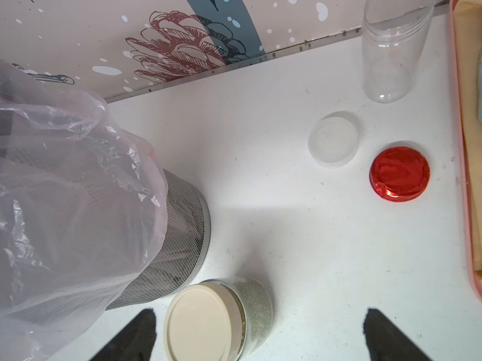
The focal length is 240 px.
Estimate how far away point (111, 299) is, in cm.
22.0
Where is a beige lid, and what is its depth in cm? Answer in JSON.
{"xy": [210, 333], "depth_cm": 22.5}
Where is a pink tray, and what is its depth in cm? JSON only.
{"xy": [458, 84], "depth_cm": 29.1}
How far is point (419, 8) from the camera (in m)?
0.228
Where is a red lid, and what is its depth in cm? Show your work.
Location: (400, 173)
Edges: (399, 146), (399, 202)
Apparent size = 202 - 146 = 56 px
Physical size ≈ 6.5 cm
Distance = focal length · physical size / apparent size = 240 · 6.5 / 56 = 27.9 cm
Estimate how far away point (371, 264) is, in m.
0.288
